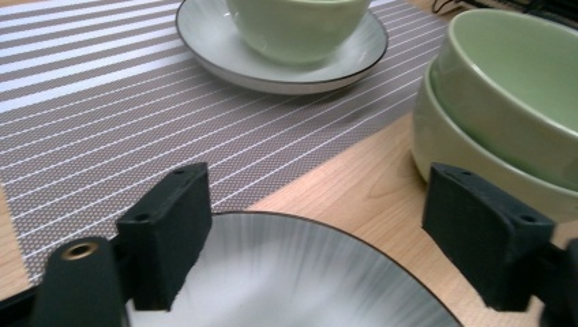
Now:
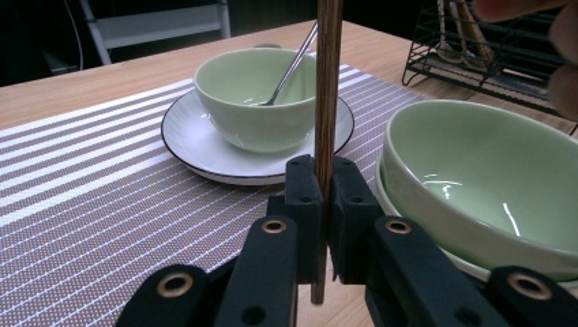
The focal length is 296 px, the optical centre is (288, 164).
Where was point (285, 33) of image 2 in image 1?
out of view
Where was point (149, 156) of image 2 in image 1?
[160, 55]
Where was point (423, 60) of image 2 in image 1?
out of view
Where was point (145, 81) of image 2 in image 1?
out of view
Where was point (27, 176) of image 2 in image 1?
[21, 64]
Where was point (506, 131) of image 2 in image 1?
[567, 54]
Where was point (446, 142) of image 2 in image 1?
[495, 63]
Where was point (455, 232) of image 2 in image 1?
[523, 140]
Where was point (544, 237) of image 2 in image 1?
out of view
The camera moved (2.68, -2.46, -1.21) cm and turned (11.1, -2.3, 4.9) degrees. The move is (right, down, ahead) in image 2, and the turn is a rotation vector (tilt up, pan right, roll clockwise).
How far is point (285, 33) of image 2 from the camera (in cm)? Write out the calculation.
In image 1: out of view, so can't triangulate
Depth ≈ 58.7 cm
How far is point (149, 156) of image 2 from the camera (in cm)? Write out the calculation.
In image 1: (160, 55)
Lens distortion: small
Corrected for the turn = (160, 55) rotated by (-11.1, 2.3, -4.9) degrees = (173, 128)
Shift in y = 128 − 156 = -28 px
Pixels from centre = 128 − 164 = -36 px
Depth = (focal length × move down − pixels from centre × move ahead) ÷ shift = (296 × (-2.46) − (-36) × (-1.21)) ÷ (-28) = (-728.16 − 43.56) ÷ (-28) = -771.72 ÷ (-28) = 27.6 cm
